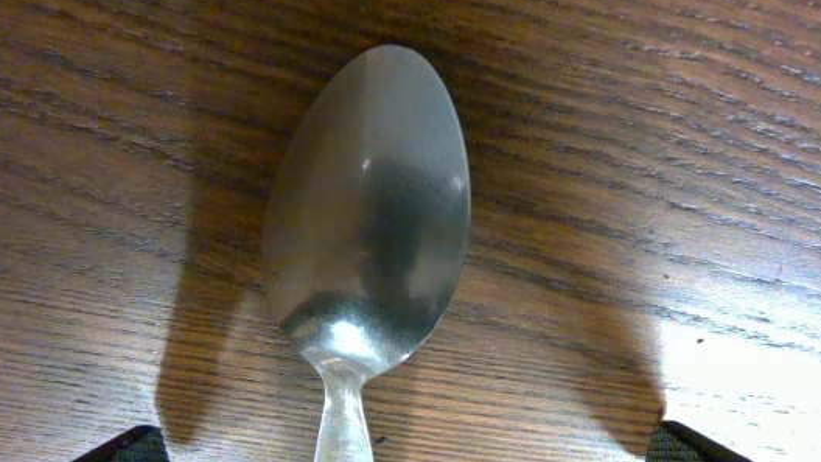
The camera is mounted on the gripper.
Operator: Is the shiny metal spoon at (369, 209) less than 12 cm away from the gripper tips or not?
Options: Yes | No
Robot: Yes
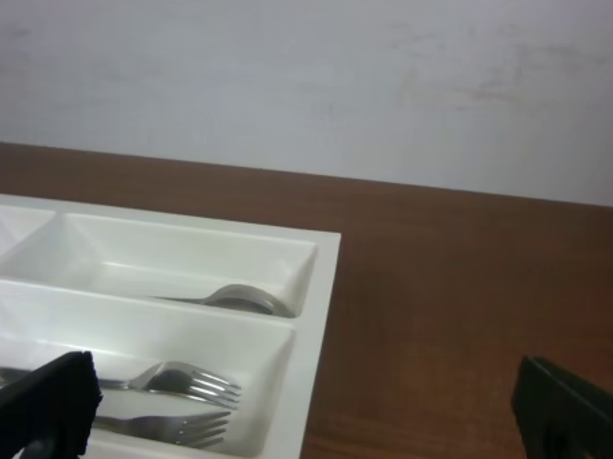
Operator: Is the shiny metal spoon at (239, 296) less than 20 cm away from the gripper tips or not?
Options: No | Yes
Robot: No
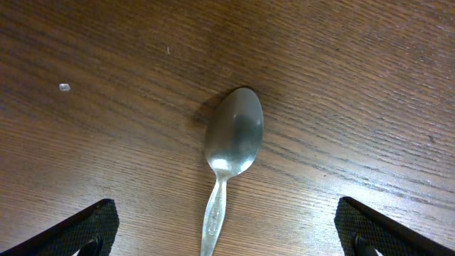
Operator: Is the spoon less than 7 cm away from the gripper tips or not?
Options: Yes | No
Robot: Yes
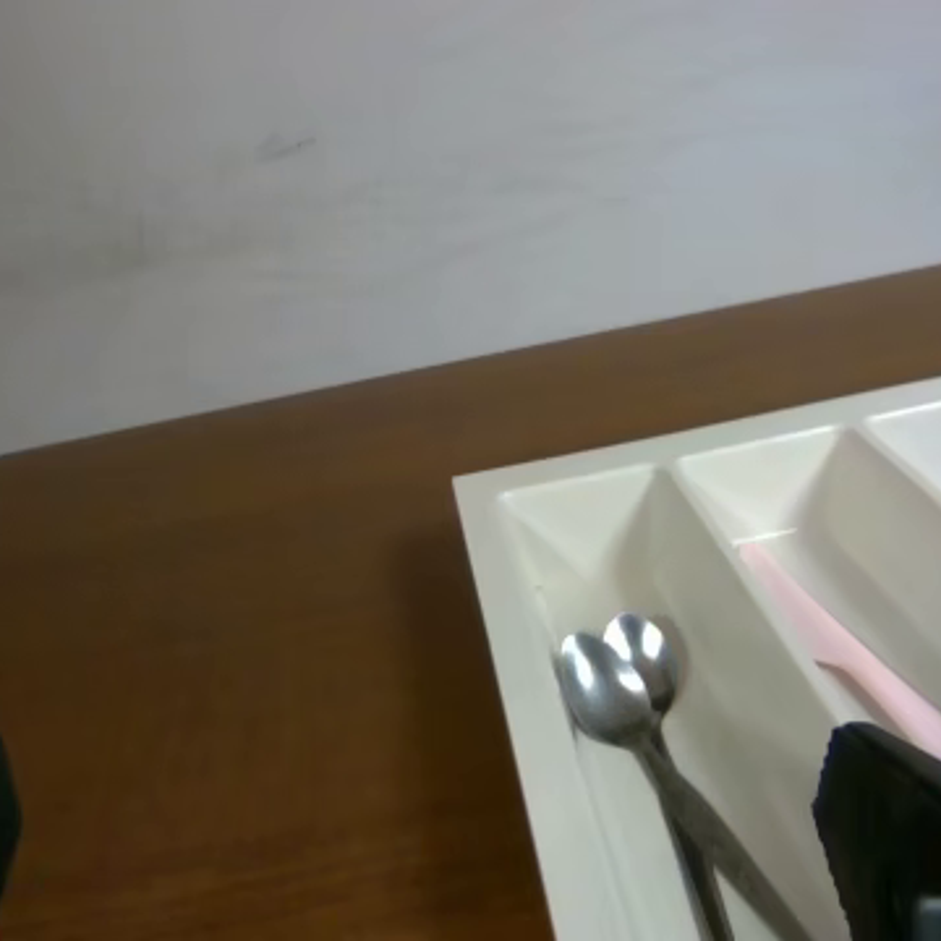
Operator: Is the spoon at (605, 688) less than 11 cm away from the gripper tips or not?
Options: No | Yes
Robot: No
